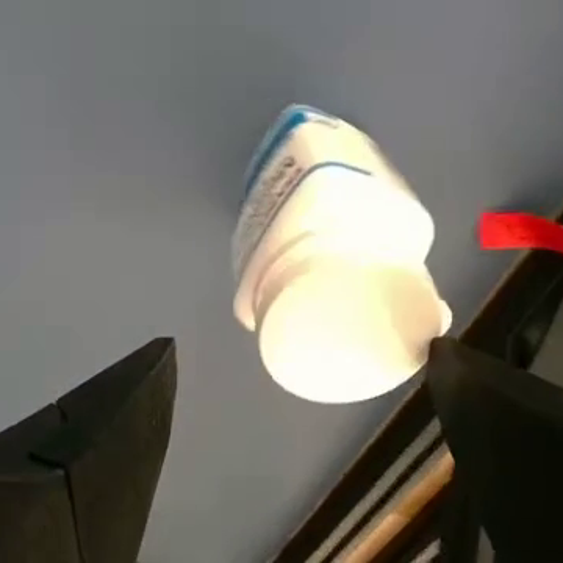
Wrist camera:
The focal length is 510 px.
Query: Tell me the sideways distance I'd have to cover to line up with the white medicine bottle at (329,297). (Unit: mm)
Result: Right: 2 millimeters
